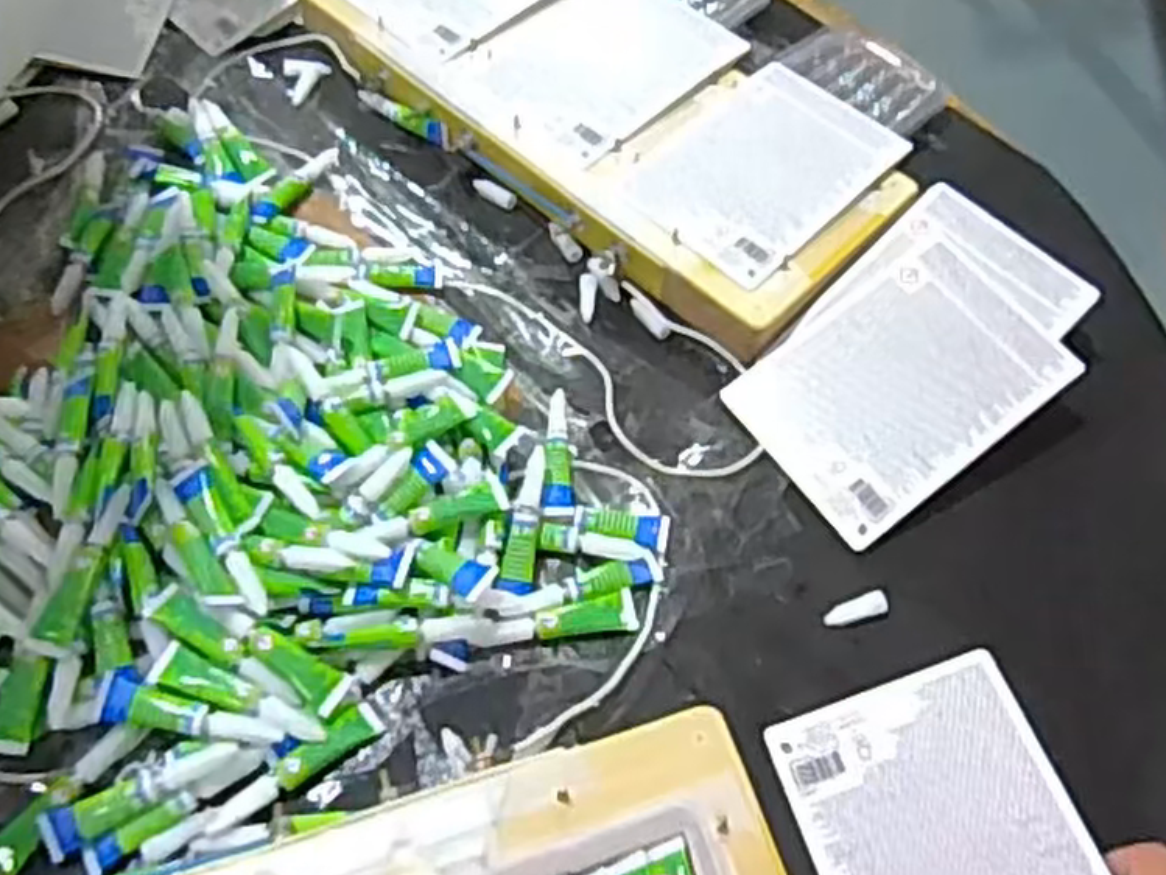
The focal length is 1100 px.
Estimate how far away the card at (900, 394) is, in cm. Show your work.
Edge pixels: (788, 480), (1013, 296)
Real size ≈ 16.3 cm
Apparent size = √((1013 - 788)² + (480 - 296)²) = 291 px
Depth = focal length × real size / apparent size = 1100 × 16.3 / 291 = 61.6 cm
